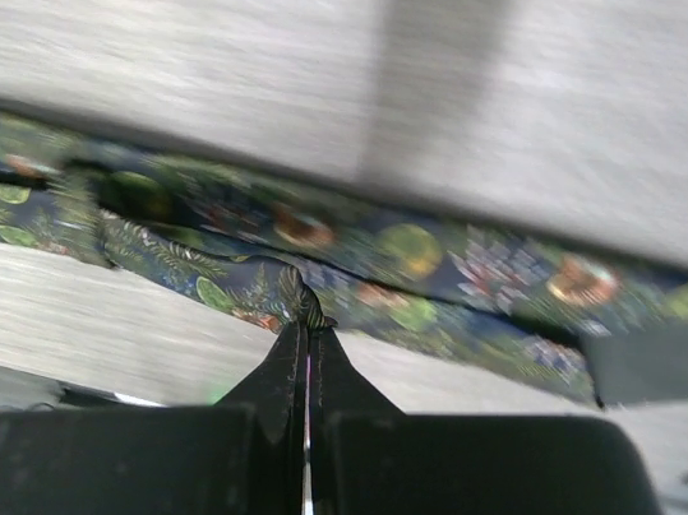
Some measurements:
Operator: Tell me the distance from the viewpoint to point column 608, row 304. Give it in meters. Digits only.
Robot: 0.166
Operator: dist point column 497, row 314 to point column 608, row 304? Give it in meters. Digits only.
Robot: 0.035
Operator: Guess how far point column 497, row 314 is from the lens. Give it in meters. Digits only.
Robot: 0.180
Operator: please estimate depth for point column 679, row 383
Give it in meters. Digits only.
Robot: 0.185
Operator: How much extra distance from the camera does point column 275, row 267 have compared with point column 29, row 448? Give it in meters. Digits only.
Robot: 0.137
Operator: For the log: distance between point column 164, row 355 and point column 211, row 79? Give it in meters. Digits only.
Robot: 0.164
